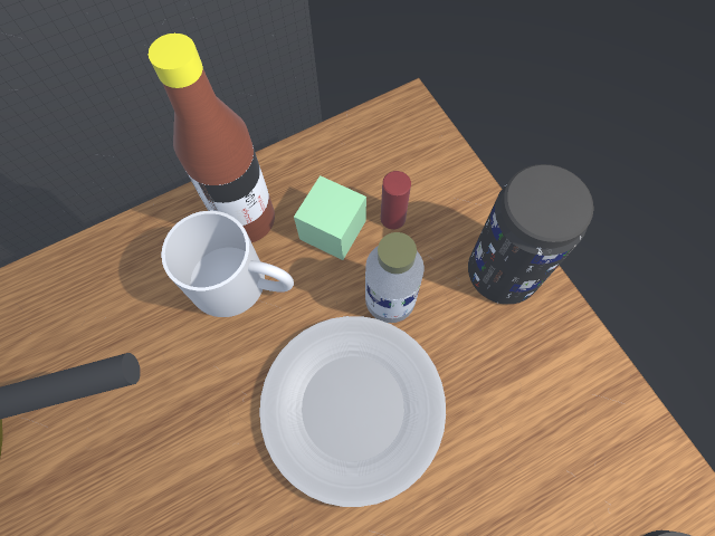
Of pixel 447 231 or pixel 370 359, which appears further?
pixel 447 231

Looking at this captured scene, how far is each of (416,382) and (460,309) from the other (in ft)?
0.282

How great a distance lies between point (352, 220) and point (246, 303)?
0.127m

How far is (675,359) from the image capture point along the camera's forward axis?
1418mm

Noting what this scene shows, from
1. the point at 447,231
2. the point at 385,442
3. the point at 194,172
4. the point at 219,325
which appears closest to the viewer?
the point at 194,172

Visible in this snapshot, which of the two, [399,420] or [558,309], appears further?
[558,309]

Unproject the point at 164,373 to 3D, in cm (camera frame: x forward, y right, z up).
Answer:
(49.7, -17.9, -9.8)

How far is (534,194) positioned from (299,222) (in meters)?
0.215

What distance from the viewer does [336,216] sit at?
50.0cm

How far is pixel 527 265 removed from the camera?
0.422 meters

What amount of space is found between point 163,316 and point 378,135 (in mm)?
296

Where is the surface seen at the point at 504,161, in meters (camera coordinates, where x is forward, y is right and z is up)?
(1.654, 0.454, 0.330)

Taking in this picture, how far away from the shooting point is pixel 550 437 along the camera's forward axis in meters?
0.472

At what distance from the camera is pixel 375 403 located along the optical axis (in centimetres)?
48.0

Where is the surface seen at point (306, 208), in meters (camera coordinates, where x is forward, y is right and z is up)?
(0.503, -0.048, 0.056)

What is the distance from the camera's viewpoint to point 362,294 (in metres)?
0.524

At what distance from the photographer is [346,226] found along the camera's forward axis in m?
0.496

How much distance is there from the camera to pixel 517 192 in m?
0.400

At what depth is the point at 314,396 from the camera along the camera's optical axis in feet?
1.585

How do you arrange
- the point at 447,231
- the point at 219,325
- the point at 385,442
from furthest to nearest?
the point at 447,231 → the point at 219,325 → the point at 385,442

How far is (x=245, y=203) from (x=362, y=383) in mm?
194

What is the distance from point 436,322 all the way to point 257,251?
19.2 cm

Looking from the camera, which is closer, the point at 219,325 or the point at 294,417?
the point at 294,417
